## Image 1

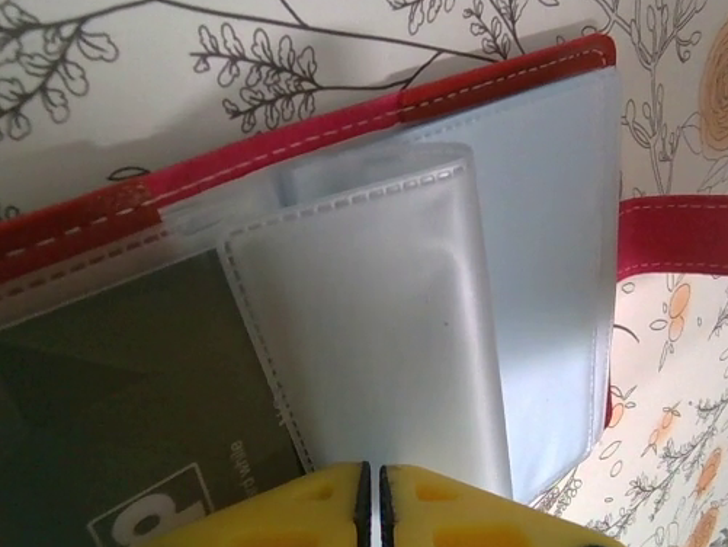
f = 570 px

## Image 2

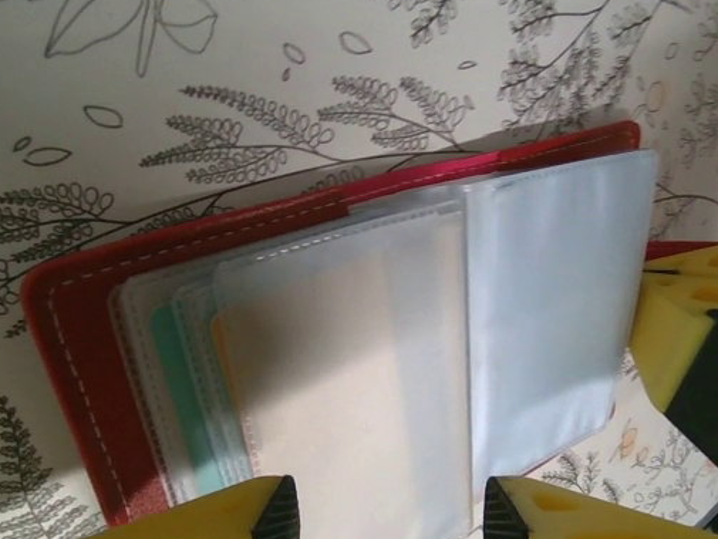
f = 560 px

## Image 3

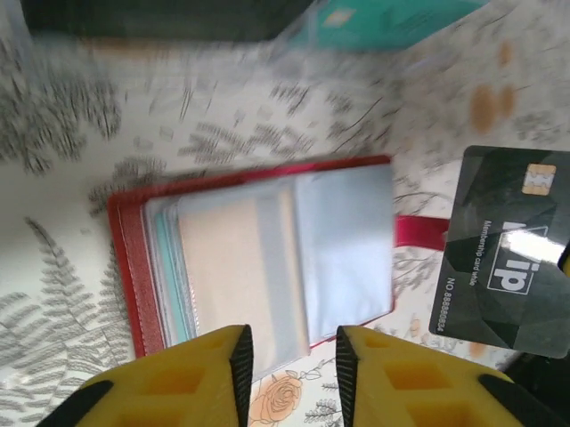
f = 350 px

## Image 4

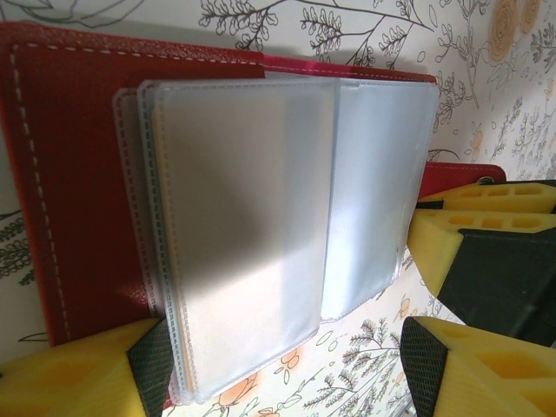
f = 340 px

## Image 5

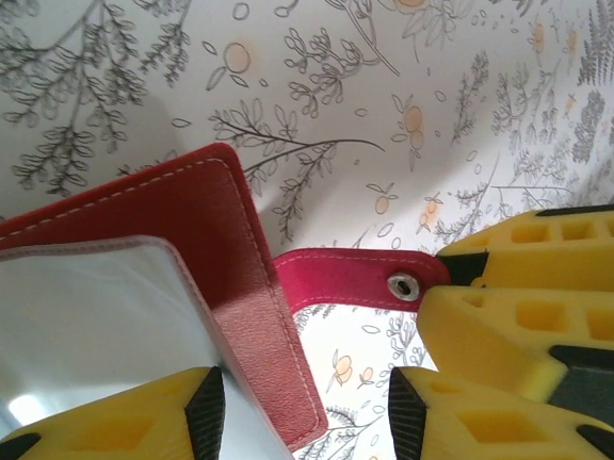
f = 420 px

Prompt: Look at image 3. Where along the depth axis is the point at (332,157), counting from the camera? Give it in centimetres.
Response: around 19.2 centimetres

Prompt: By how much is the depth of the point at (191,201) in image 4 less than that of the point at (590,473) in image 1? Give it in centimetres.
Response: 8.9 centimetres

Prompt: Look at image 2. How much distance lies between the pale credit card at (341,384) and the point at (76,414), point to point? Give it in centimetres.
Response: around 4.9 centimetres

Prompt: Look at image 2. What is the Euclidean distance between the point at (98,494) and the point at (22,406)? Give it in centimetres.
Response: around 2.2 centimetres

